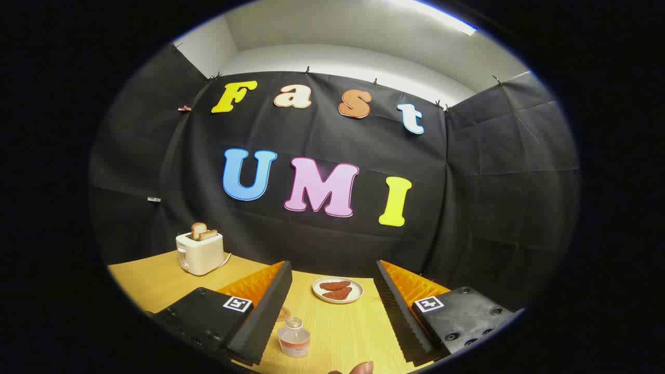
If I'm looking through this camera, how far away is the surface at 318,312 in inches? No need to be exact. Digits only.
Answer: 15
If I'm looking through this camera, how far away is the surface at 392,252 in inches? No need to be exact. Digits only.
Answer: 32
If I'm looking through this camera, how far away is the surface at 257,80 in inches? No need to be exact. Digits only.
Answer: 32
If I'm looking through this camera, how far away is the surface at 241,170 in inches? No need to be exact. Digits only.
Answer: 31
